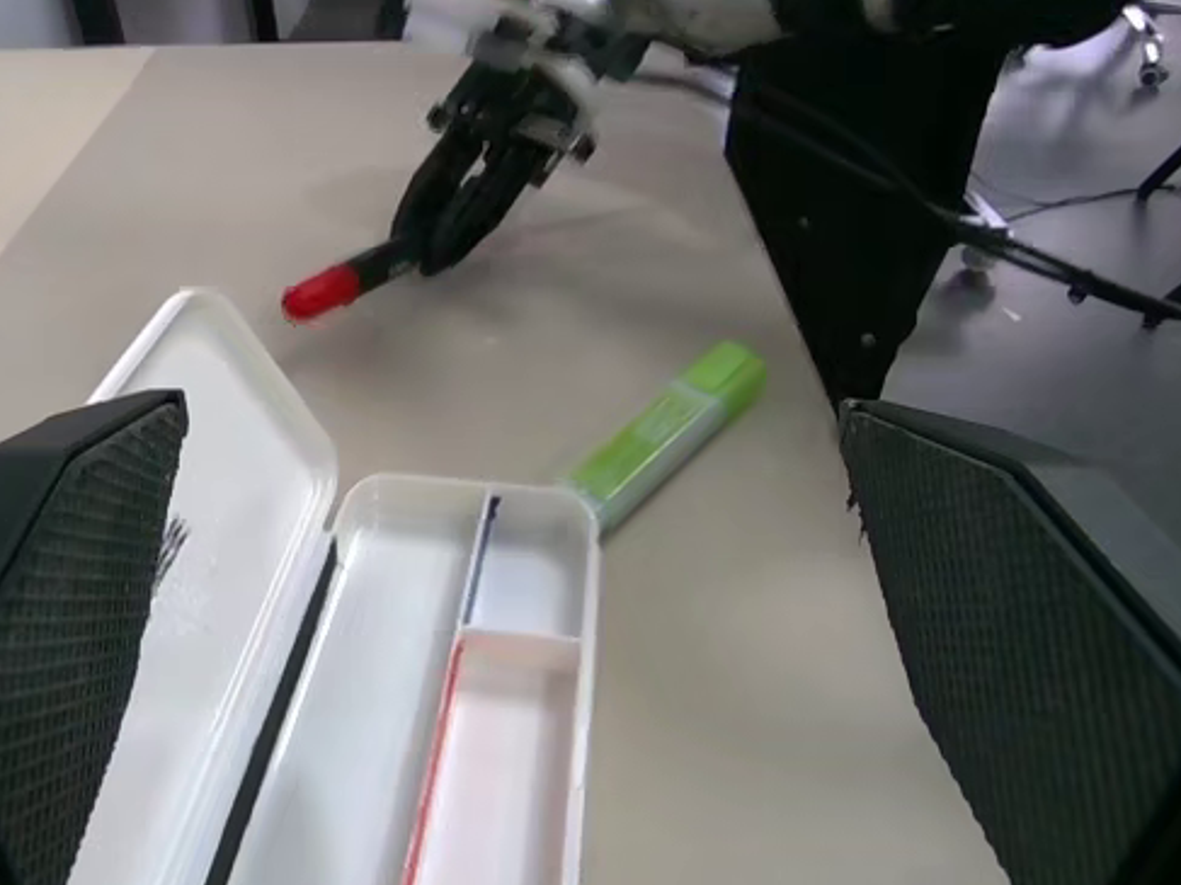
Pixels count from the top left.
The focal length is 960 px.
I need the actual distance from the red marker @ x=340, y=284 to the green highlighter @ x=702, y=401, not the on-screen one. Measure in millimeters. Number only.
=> 155
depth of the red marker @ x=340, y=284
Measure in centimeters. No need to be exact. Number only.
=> 40
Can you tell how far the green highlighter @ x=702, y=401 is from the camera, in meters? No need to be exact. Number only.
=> 0.36
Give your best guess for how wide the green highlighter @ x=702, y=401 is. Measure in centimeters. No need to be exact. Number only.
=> 2
